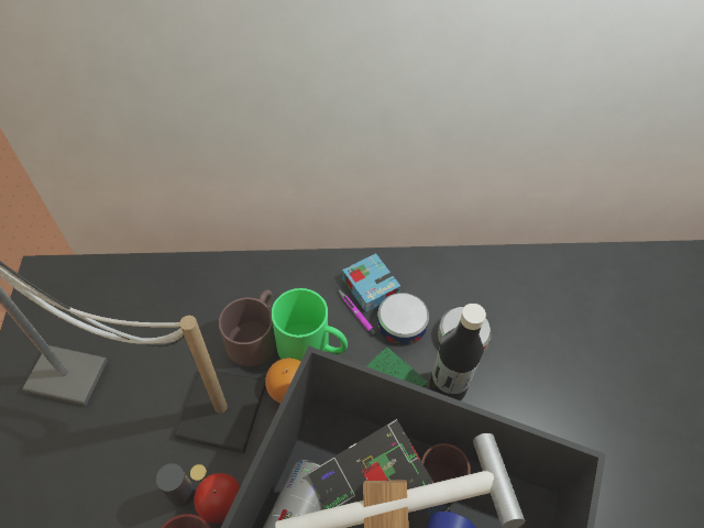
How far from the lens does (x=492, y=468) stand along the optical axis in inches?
29.74

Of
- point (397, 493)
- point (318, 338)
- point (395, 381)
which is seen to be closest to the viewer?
point (397, 493)

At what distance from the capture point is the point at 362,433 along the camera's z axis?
3.151 feet

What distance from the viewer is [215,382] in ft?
2.883

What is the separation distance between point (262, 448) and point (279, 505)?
0.280 ft

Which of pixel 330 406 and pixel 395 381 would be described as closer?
pixel 395 381

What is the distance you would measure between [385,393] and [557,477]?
26.5cm

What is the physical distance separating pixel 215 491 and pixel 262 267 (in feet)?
1.360

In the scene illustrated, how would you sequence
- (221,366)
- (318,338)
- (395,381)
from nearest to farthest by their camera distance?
(395,381), (318,338), (221,366)

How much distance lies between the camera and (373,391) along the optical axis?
876 millimetres

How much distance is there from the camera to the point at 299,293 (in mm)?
987

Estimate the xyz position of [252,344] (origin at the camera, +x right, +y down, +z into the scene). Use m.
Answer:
(-0.152, 0.124, 0.967)

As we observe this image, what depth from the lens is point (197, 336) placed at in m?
0.767

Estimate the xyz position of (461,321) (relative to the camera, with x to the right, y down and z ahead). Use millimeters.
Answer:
(144, 76, 831)

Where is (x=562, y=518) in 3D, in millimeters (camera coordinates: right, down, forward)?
(284, 343, 852)

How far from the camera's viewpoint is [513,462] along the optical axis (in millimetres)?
888

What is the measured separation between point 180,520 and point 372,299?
0.452 meters

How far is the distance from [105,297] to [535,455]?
0.741 metres

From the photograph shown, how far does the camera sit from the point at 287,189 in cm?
125.4

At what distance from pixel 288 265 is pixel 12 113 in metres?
0.530

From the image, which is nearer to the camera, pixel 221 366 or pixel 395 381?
pixel 395 381

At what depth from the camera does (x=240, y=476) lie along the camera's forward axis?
3.028ft

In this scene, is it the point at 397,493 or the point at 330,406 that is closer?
the point at 397,493
